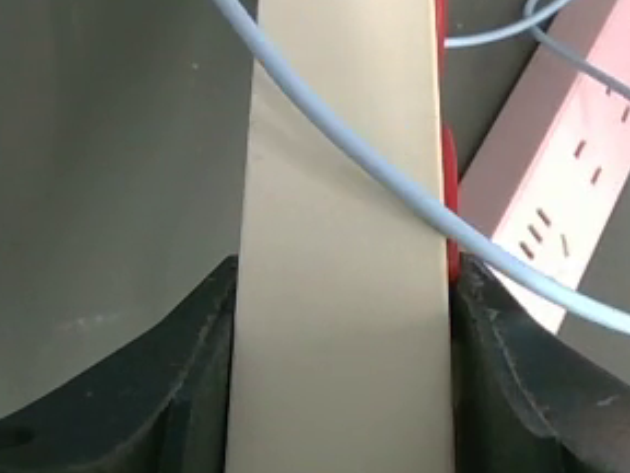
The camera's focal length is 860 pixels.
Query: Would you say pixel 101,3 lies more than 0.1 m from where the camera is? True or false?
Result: true
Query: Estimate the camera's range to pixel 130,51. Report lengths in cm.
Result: About 20.4 cm.
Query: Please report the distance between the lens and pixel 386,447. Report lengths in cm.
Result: I'd estimate 10.5 cm.
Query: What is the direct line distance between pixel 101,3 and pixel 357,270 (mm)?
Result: About 118 mm.
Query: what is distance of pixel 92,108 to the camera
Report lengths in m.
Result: Pixel 92,108 sits about 0.199 m away.
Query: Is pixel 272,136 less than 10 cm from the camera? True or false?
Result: false
